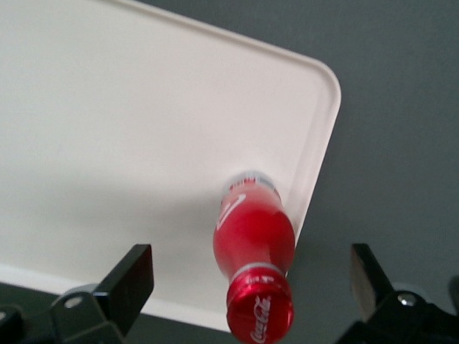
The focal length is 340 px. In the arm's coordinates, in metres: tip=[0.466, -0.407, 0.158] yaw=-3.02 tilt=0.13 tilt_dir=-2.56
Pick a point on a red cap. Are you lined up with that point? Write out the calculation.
Red cap: pixel (260, 299)
Going straight down, the gripper lands at: (243, 207)
Offset right in the image ≈ 0.005 m
Offset up in the image ≈ -0.021 m
Image right, in the arm's axes = (cos(yaw), sin(yaw)) = (cos(-3.02), sin(-3.02)) = (-0.993, -0.121)
Image up, in the arm's axes = (-sin(yaw), cos(yaw)) = (0.121, -0.993)
Move = offset right × image right + offset up × image up = 0.005 × (-0.993, -0.121) + (-0.021) × (0.121, -0.993) = (-0.008, 0.020) m
Target = tip + move = (0.466, -0.407) + (-0.008, 0.020) = (0.458, -0.387) m
Distance to move = √((-0.008)² + 0.020²) = 0.022 m
Lined up (within 0.02 m)? 0.022 ≥ 0.02, so no
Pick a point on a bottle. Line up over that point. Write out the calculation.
Bottle: pixel (254, 233)
Going straight down, the gripper lands at: (243, 207)
Offset right in the image ≈ 0.006 m
Offset up in the image ≈ -0.010 m
Image right, in the arm's axes = (cos(yaw), sin(yaw)) = (cos(-3.02), sin(-3.02)) = (-0.993, -0.121)
Image up, in the arm's axes = (-sin(yaw), cos(yaw)) = (0.121, -0.993)
Move = offset right × image right + offset up × image up = 0.006 × (-0.993, -0.121) + (-0.010) × (0.121, -0.993) = (-0.007, 0.009) m
Target = tip + move = (0.466, -0.407) + (-0.007, 0.009) = (0.459, -0.398) m
Distance to move = √((-0.007)² + 0.009²) = 0.011 m
Lined up to begin with (within 0.02 m)? 0.011 < 0.02, so yes
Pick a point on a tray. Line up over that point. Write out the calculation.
Tray: pixel (127, 106)
Going straight down, the gripper lands at: (243, 207)
Offset right in the image ≈ -0.096 m
Offset up in the image ≈ 0.070 m
Image right, in the arm's axes = (cos(yaw), sin(yaw)) = (cos(-3.02), sin(-3.02)) = (-0.993, -0.121)
Image up, in the arm's axes = (-sin(yaw), cos(yaw)) = (0.121, -0.993)
Move = offset right × image right + offset up × image up = -0.096 × (-0.993, -0.121) + 0.070 × (0.121, -0.993) = (0.104, -0.058) m
Target = tip + move = (0.466, -0.407) + (0.104, -0.058) = (0.570, -0.465) m
Distance to move = √(0.104² + (-0.058)²) = 0.119 m
Lined up to begin with (within 0.02 m)? 0.119 ≥ 0.02, so no
